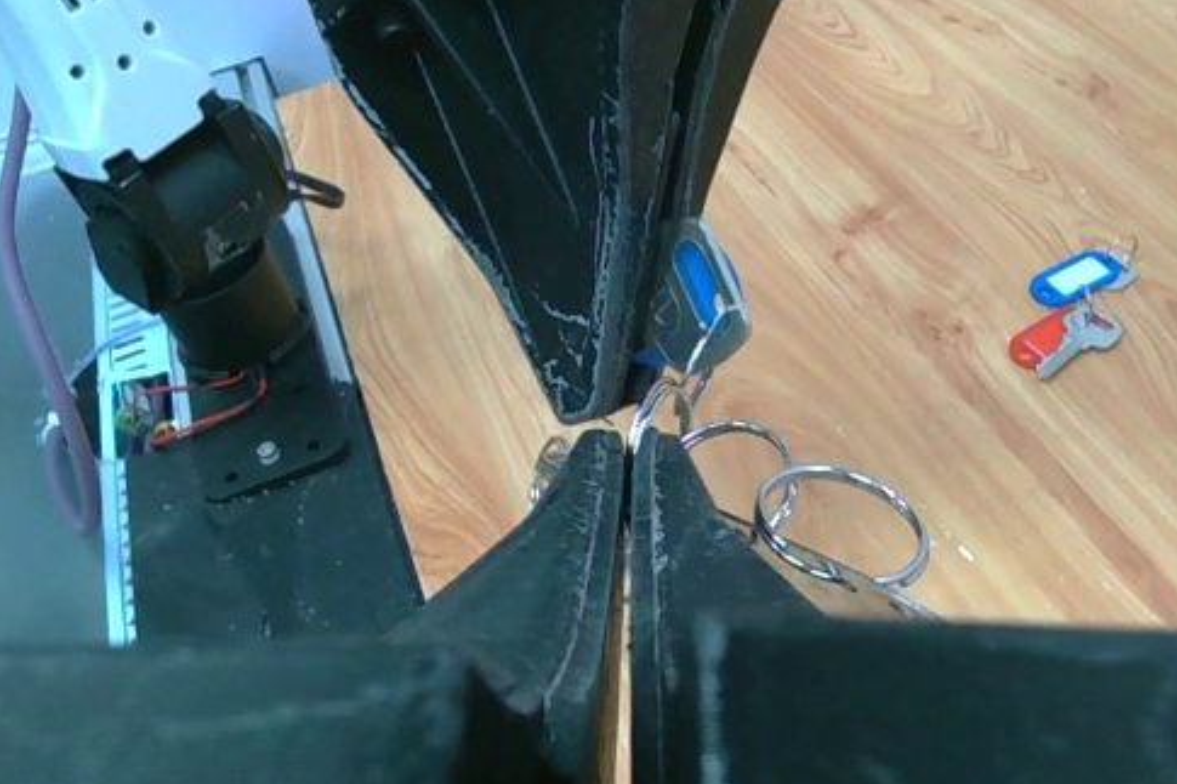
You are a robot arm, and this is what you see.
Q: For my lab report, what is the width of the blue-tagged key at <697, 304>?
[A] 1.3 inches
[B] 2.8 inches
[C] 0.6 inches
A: [C] 0.6 inches
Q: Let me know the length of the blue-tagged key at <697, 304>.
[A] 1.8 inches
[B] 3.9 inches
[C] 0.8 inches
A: [C] 0.8 inches
